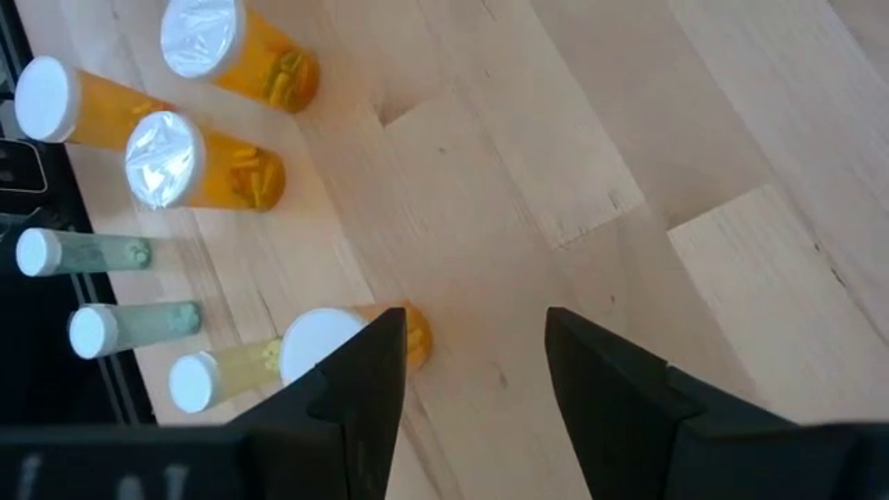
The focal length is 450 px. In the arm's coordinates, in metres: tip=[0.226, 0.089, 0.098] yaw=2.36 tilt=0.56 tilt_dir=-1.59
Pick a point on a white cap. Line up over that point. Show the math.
White cap: at (47, 88)
Going straight down, the gripper lands at: (558, 299)
Error right in the image ≈ -0.248 m
Error up in the image ≈ 0.108 m
Image right, in the arm's axes = (cos(yaw), sin(yaw)) = (cos(2.36), sin(2.36)) = (-0.710, 0.704)
Image up, in the arm's axes = (-sin(yaw), cos(yaw)) = (-0.704, -0.710)
Move = error right · image right + error up · image up = -0.248 · (-0.710, 0.704) + 0.108 · (-0.704, -0.710) = (0.100, -0.251) m
Target = tip + move = (0.226, 0.089) + (0.100, -0.251) = (0.326, -0.162) m
Distance to move = √(0.100² + (-0.251)²) = 0.270 m
Lined up before moving (within 0.02 m)? 0.270 ≥ 0.02, so no
